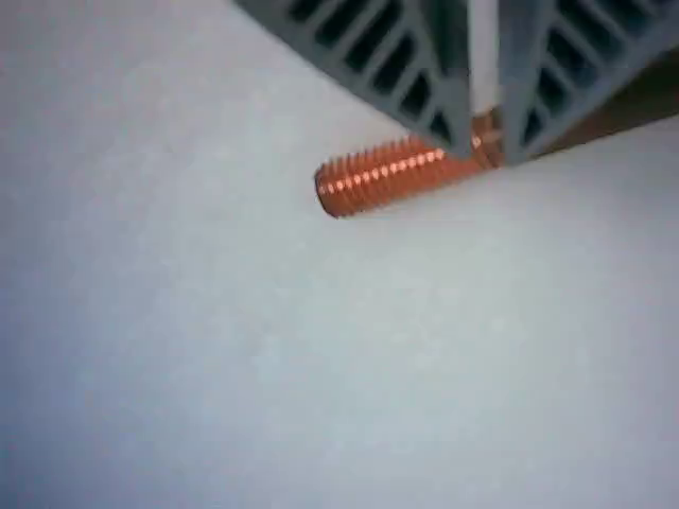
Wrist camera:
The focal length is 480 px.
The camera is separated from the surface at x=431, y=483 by 6 inches.
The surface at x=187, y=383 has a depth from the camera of 6 inches.
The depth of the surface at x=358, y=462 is 6 inches.
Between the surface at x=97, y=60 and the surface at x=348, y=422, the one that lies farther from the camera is the surface at x=97, y=60.
